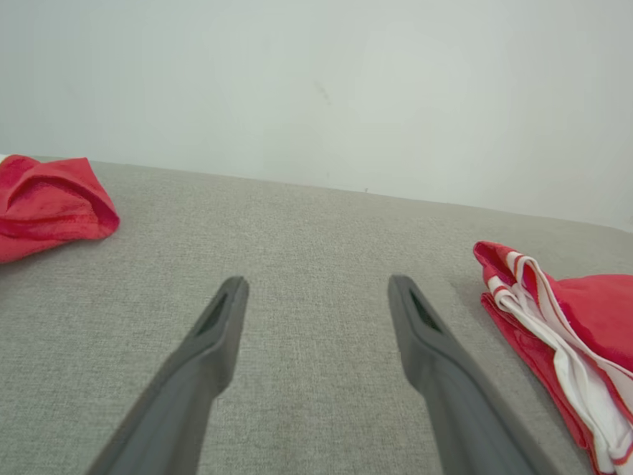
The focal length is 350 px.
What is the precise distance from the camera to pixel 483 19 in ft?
1.959

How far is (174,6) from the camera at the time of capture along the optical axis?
0.508m

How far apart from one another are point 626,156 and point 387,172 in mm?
572

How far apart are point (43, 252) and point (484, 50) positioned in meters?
0.716

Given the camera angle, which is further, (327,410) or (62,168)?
(62,168)

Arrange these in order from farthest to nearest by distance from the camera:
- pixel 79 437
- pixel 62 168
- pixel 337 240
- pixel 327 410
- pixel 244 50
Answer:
pixel 244 50
pixel 337 240
pixel 62 168
pixel 327 410
pixel 79 437

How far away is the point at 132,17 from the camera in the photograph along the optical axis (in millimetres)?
504

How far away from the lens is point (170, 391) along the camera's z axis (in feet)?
0.213

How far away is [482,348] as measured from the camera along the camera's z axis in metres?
0.229

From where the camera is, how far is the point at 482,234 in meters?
0.371

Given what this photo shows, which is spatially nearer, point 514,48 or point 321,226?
point 321,226

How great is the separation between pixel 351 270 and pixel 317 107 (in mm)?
441

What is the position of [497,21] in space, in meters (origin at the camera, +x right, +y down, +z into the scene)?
(0.314, -0.375, 0.602)

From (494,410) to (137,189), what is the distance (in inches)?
13.80

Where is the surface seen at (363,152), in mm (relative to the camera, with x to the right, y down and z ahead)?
(94, -168, 696)

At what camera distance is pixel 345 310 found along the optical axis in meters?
0.240

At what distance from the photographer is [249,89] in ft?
1.940

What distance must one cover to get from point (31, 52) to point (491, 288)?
68.9cm

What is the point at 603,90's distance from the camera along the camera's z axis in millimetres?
701

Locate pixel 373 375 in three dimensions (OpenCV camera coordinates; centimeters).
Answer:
(3.3, 7.9, 20.3)

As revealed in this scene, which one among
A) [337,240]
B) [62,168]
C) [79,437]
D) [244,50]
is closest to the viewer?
[79,437]

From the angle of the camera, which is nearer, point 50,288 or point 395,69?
point 50,288
